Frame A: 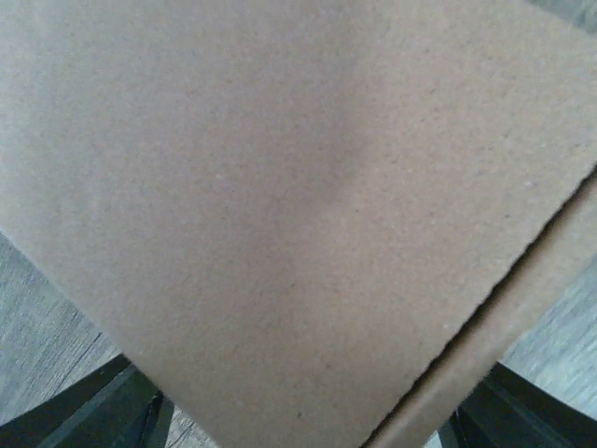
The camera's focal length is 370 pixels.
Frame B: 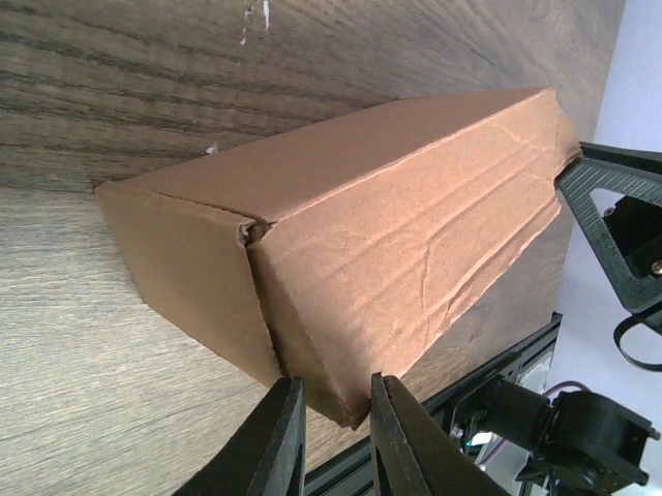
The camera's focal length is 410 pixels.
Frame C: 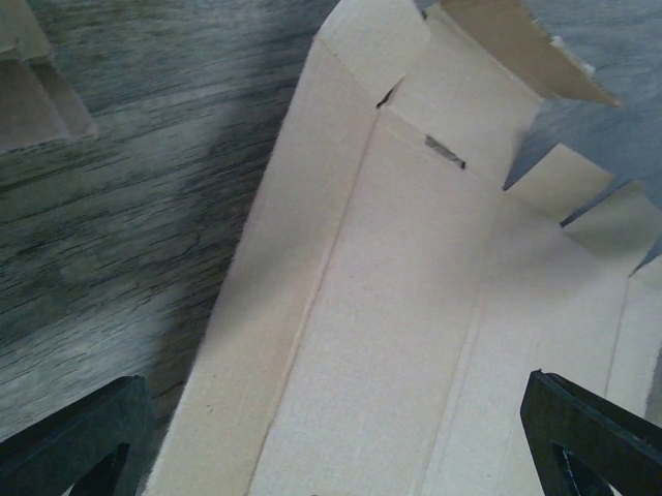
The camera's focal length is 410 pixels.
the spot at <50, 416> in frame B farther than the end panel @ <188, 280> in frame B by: 3.0 centimeters
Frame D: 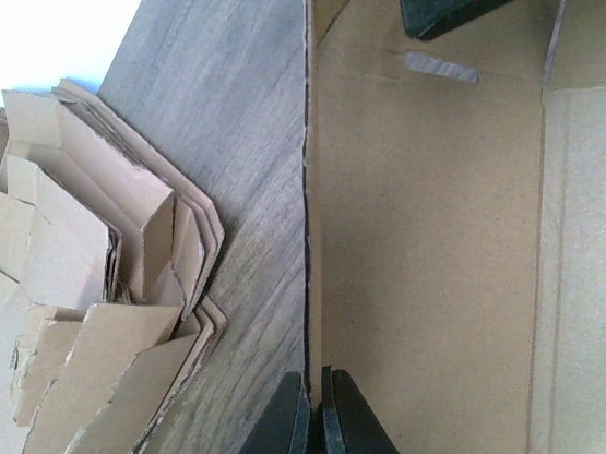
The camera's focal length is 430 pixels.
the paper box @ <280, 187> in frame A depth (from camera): 5.8 centimeters
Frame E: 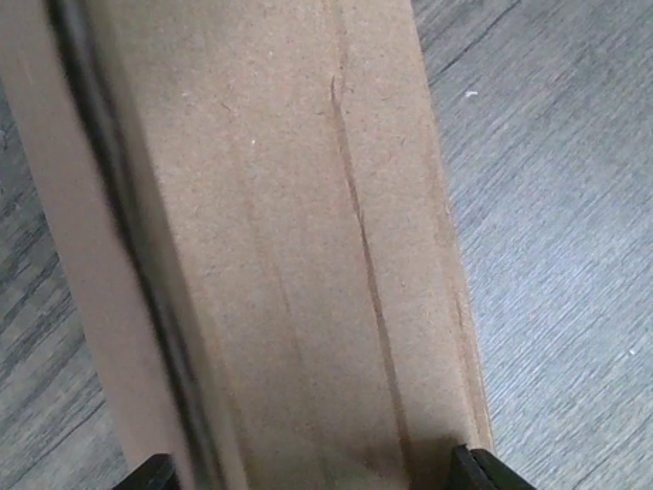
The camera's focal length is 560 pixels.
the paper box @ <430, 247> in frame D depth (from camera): 14.8 centimeters
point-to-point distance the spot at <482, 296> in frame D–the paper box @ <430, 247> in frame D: 3.1 centimeters
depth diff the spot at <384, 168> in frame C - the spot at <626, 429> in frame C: 13.1 centimeters
